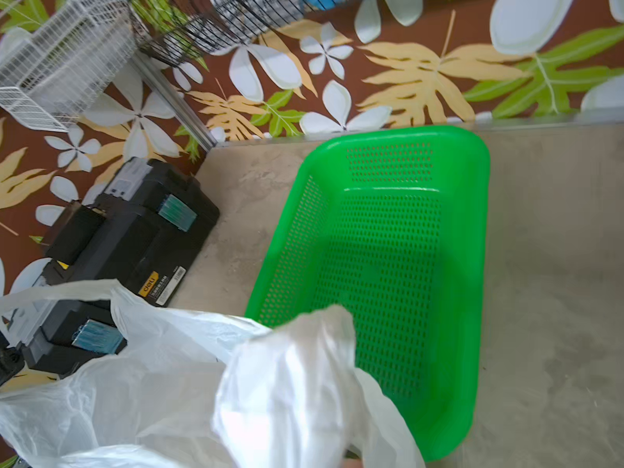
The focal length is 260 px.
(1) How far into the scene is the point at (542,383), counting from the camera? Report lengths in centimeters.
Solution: Roughly 30.0 centimeters
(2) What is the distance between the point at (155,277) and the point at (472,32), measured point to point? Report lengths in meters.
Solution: Roughly 0.670 meters
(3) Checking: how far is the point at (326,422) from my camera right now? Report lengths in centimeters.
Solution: Roughly 6.9 centimeters
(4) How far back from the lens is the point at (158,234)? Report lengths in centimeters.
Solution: Roughly 50.5 centimeters
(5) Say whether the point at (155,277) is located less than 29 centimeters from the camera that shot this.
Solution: No
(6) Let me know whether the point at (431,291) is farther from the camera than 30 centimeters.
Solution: Yes
